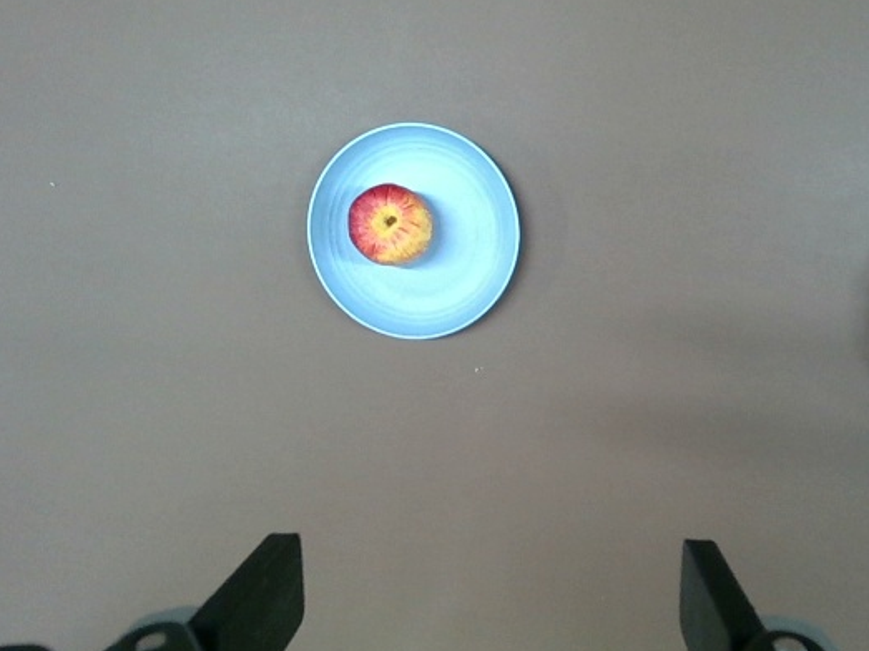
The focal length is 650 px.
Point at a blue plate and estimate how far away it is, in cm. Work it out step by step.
Location: (431, 298)
Edge pixels: (413, 123), (413, 337)
Size in the image = 337 − 123 = 214 px
True size ≈ 20.1 cm
Depth = focal length × true size ÷ size in the image = 650 × 20.1 ÷ 214 = 61.1 cm
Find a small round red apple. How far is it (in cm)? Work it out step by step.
Location: (389, 220)
Edge pixels: (349, 224), (431, 224)
Size in the image = 431 − 349 = 82 px
True size ≈ 7.1 cm
Depth = focal length × true size ÷ size in the image = 650 × 7.1 ÷ 82 = 56.3 cm
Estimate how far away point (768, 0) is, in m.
0.578
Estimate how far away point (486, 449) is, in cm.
66.0
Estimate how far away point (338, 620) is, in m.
0.701
